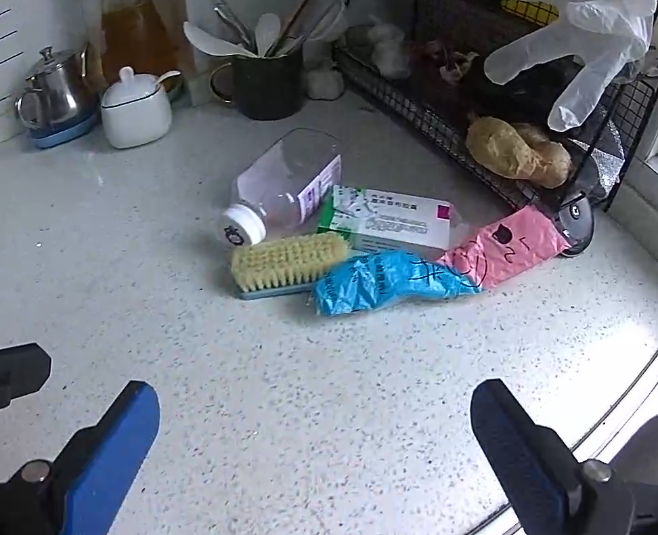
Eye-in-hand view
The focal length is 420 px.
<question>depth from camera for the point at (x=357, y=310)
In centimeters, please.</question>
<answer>roughly 28.9 centimeters</answer>
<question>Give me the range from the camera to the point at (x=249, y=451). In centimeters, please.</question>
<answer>roughly 22.1 centimeters</answer>
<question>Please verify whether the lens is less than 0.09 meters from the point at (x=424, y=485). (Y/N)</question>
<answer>N</answer>
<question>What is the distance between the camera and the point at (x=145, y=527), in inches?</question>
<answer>roughly 7.2 inches</answer>
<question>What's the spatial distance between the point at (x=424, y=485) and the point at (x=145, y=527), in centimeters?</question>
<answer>roughly 16.2 centimeters</answer>
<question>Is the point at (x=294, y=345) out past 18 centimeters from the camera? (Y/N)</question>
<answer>Y</answer>
